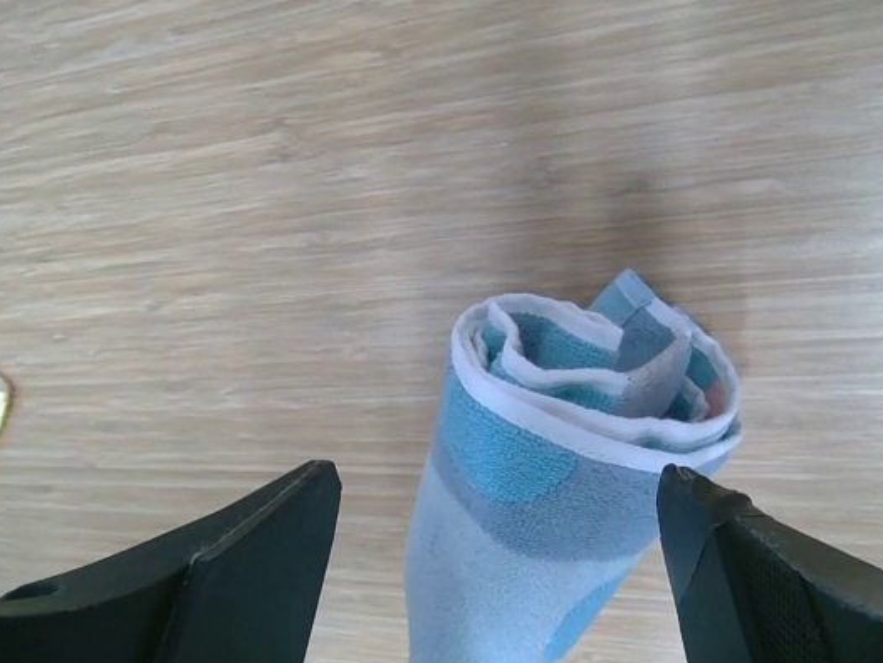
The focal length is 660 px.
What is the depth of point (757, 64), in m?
0.207
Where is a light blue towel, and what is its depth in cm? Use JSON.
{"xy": [568, 403], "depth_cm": 16.2}
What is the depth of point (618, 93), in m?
0.221
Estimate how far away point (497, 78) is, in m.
0.230
